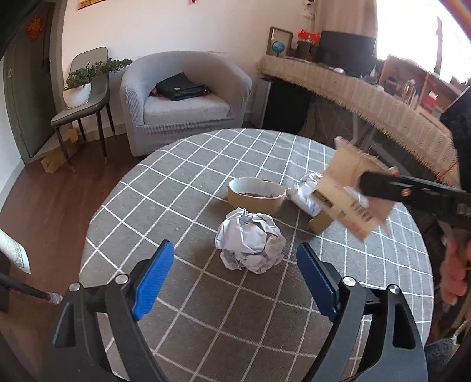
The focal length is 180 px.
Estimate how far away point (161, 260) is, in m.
0.09
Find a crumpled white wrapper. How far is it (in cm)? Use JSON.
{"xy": [303, 194], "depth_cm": 18.0}
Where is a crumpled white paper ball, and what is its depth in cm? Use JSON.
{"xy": [250, 241], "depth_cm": 12.3}
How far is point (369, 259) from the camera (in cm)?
15.5
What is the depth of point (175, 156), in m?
0.24
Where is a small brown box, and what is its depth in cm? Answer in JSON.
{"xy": [319, 222], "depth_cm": 17.2}
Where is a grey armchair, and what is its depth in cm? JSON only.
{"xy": [189, 111], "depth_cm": 85.0}
